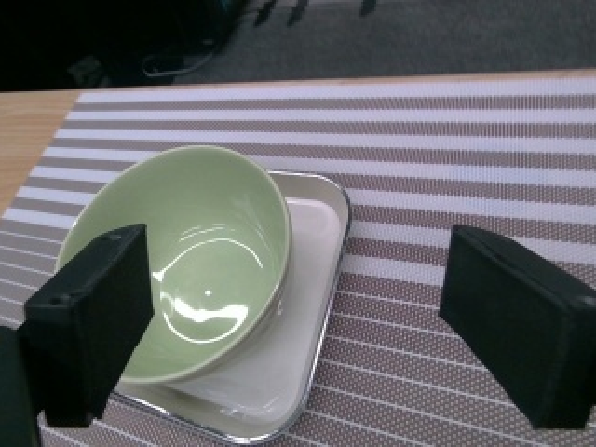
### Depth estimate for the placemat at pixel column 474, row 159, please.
25.3 cm or so.

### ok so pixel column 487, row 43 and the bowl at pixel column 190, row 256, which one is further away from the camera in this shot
pixel column 487, row 43

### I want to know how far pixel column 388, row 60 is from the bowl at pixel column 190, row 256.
119.6 cm

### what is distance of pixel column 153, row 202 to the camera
Roughly 23.1 cm.

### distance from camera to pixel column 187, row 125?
About 32.9 cm from the camera.

